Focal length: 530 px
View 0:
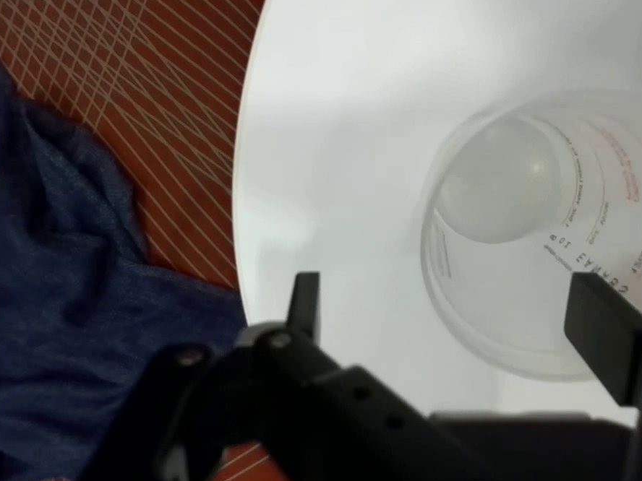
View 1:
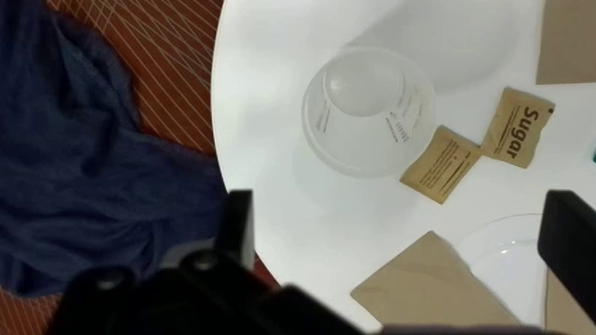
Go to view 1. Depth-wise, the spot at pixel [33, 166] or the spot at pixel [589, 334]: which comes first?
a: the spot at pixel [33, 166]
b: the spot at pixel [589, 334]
b: the spot at pixel [589, 334]
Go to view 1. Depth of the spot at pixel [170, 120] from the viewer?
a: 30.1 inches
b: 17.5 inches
a: 30.1 inches
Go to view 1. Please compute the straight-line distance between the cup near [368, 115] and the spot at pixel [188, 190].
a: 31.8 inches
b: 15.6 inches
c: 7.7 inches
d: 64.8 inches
b: 15.6 inches
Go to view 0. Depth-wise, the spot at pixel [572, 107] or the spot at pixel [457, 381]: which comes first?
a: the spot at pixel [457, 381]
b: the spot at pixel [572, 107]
b: the spot at pixel [572, 107]
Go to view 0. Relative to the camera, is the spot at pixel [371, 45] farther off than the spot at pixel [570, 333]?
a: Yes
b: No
a: Yes
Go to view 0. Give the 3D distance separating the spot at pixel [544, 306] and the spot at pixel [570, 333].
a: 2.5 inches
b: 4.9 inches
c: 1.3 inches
b: 4.9 inches
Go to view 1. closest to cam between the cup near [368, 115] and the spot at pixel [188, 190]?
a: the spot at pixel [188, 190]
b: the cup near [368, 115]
b: the cup near [368, 115]
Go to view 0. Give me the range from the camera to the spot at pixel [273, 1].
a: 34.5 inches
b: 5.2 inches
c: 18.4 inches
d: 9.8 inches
d: 9.8 inches
